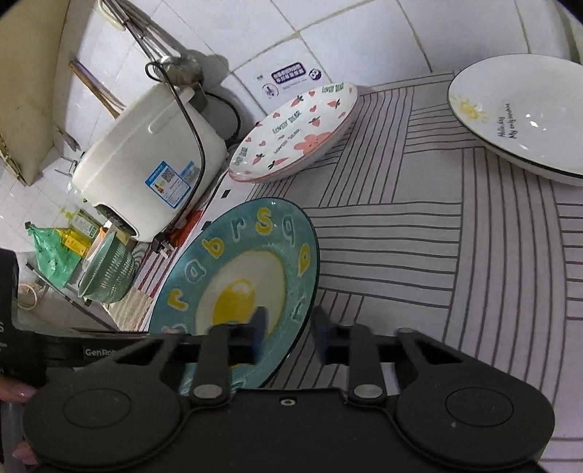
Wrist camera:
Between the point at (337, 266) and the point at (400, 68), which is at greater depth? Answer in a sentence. The point at (400, 68) is the more distant one.
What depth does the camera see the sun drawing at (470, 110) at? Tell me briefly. Approximately 0.161 m.
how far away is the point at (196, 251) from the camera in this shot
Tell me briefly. Roughly 0.282 m.
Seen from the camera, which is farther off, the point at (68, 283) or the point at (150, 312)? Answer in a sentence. The point at (68, 283) lies farther out.
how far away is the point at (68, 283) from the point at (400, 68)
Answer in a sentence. It comes to 1.858 m.
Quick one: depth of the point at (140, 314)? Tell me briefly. Looks like 0.357 m.
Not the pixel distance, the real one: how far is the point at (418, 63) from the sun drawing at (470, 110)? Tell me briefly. Looks like 0.168 m.
